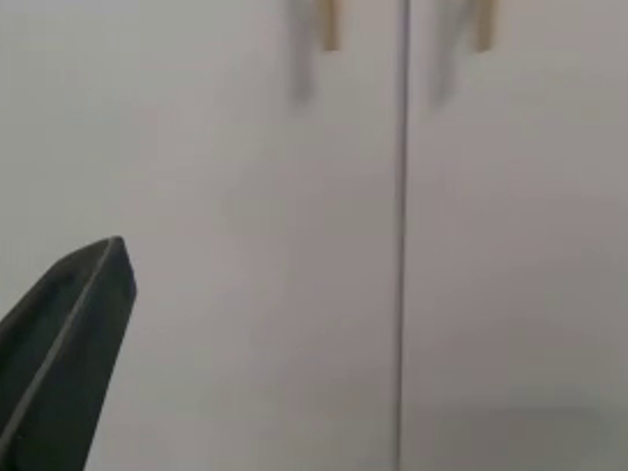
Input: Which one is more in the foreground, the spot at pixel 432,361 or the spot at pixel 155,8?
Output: Between the spot at pixel 432,361 and the spot at pixel 155,8, the lens is nearest to the spot at pixel 155,8.
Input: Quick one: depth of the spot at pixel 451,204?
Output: The spot at pixel 451,204 lies at roughly 19.9 inches from the camera.
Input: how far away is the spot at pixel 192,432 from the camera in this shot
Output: The spot at pixel 192,432 is at a depth of 26.9 inches.
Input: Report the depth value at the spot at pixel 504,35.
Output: The spot at pixel 504,35 sits 16.9 inches from the camera.
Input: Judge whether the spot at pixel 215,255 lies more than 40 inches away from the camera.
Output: no
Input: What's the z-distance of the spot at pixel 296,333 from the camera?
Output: From the lens, the spot at pixel 296,333 is about 23.4 inches away.
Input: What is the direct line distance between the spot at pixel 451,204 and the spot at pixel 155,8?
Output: distance from the spot at pixel 451,204 to the spot at pixel 155,8 is roughly 8.7 inches
